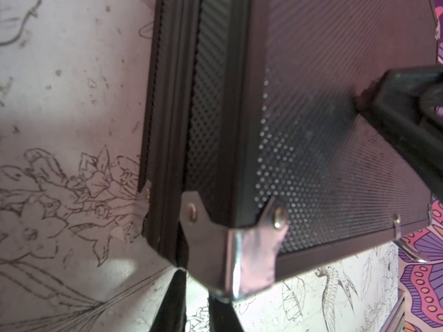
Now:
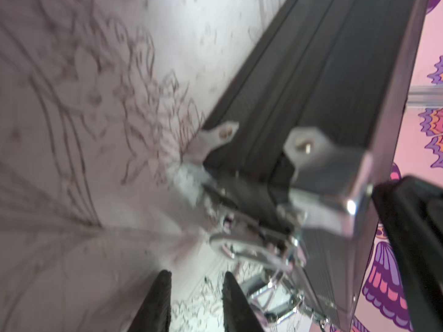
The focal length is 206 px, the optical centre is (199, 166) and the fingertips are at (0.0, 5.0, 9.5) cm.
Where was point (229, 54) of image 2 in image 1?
[132, 80]
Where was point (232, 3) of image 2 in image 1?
[100, 31]
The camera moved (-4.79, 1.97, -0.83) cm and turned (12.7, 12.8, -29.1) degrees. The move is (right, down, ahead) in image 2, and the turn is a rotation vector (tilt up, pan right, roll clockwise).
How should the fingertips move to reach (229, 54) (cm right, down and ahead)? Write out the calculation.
Same point in image 1: (132, 80)
Lens distortion: small
Corrected for the turn = (132, 80) rotated by (-12.7, -12.8, 29.1) degrees = (127, 92)
Disparity in x = 127 - 229 = -102 px
Pixels from centre = 127 - 199 = -72 px
Depth = (focal length * move right - pixels from centre * move ahead) / disparity = (206 * (-4.79) - (-72) * (-0.83)) / (-102) = (-986.74 - 59.76) / (-102) = -1046.5 / (-102) = 10.3 cm
Right of the camera: about 1.5 cm
Down from the camera: about -5.2 cm
Offset = (right, down, depth) - fingertips = (1.5, -5.2, 10.3) - (0.0, 5.0, 9.5) = (1.5, -10.2, 0.8) cm
Between the fingers? no
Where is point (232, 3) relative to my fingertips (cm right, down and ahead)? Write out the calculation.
Same point in image 1: (100, 31)
Lens distortion: small
Corrected for the turn = (100, 31) rotated by (-12.7, -12.8, 29.1) degrees = (125, 39)
Disparity in x = 125 - 232 = -107 px
Pixels from centre = 125 - 199 = -74 px
Depth = (focal length * move right - pixels from centre * move ahead) / disparity = (206 * (-4.79) - (-74) * (-0.83)) / (-107) = (-986.74 - 61.42) / (-107) = -1048.16 / (-107) = 9.8 cm
Right of the camera: about 1.6 cm
Down from the camera: about -7.3 cm
Offset = (right, down, depth) - fingertips = (1.6, -7.3, 9.8) - (0.0, 5.0, 9.5) = (1.6, -12.3, 0.3) cm
Between the fingers? no
